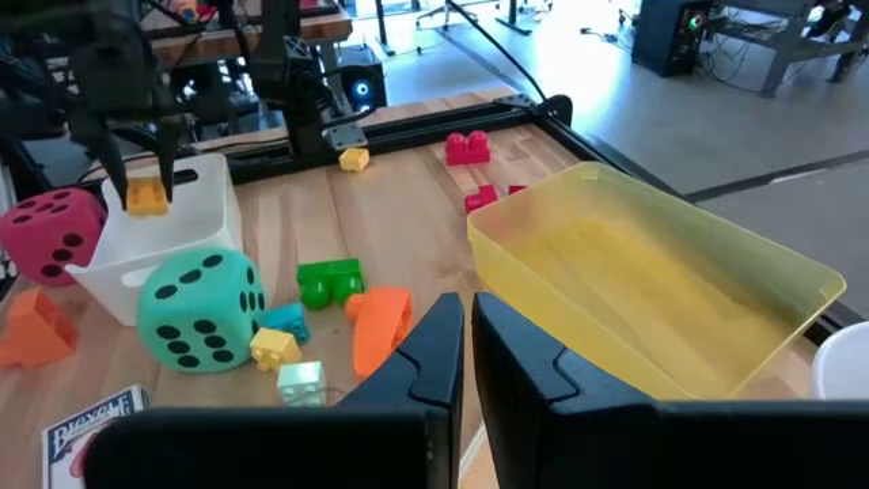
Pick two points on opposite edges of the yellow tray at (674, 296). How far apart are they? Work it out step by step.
Real size ≈ 27.9 cm
Endpoints: (477, 212), (779, 349)
Size in the image = √((779 − 477)² + (349 − 212)²) = 332 px
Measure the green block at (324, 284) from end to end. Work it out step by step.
Real size ≈ 6.0 cm
Endpoints: (301, 288), (363, 278)
Size in the image = √((363 − 301)² + (288 − 278)²) = 63 px
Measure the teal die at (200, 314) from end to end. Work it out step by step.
Real size ≈ 10.3 cm
Endpoints: (200, 250), (200, 371)
Size in the image = 371 − 250 = 121 px
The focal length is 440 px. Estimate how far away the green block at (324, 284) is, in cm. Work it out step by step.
Distance from the camera = focal length × real size ÷ size in the image = 440 × 6.0 ÷ 63 = 41.9 cm
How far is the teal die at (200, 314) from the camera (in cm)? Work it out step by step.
Distance from the camera = focal length × real size ÷ size in the image = 440 × 10.3 ÷ 121 = 37.5 cm
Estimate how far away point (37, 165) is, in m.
0.563
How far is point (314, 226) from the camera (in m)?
0.550
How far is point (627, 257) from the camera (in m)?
0.466
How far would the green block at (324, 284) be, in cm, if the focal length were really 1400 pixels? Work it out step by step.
Distance from the camera = focal length × real size ÷ size in the image = 1400 × 6.0 ÷ 63 = 133.3 cm
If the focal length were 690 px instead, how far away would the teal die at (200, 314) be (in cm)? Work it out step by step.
Distance from the camera = focal length × real size ÷ size in the image = 690 × 10.3 ÷ 121 = 58.7 cm
